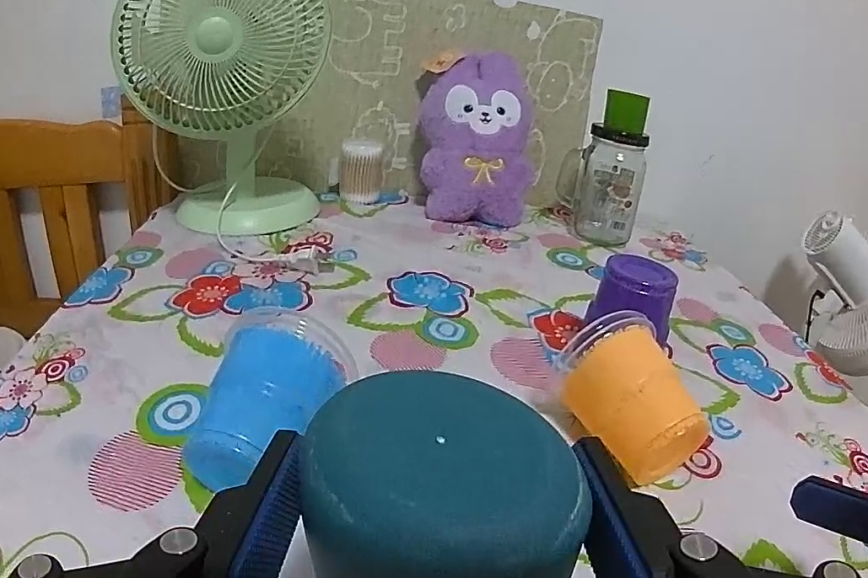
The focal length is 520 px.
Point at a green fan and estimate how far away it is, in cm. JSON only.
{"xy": [224, 19], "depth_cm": 37.8}
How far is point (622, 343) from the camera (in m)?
0.269
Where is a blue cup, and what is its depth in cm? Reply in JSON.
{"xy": [285, 366], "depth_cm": 23.4}
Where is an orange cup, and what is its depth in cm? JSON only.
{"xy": [622, 385], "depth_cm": 25.8}
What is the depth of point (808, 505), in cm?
15.2
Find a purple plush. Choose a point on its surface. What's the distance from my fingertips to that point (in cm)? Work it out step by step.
Where the fingertips would meet: pixel (432, 439), depth ~ 13.1 cm
Purple plush: pixel (477, 172), depth ~ 57.9 cm
Forward = object depth - fingertip depth = 57.9 - 13.1 = 44.8 cm
Right of the fingertips ~ 5.1 cm
Down from the fingertips ~ -18.6 cm
Distance = sqrt(forward**2 + right**2 + down**2) = sqrt(44.8**2 + 5.1**2 + (-18.6)**2) = 48.8 cm
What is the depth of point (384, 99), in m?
0.632
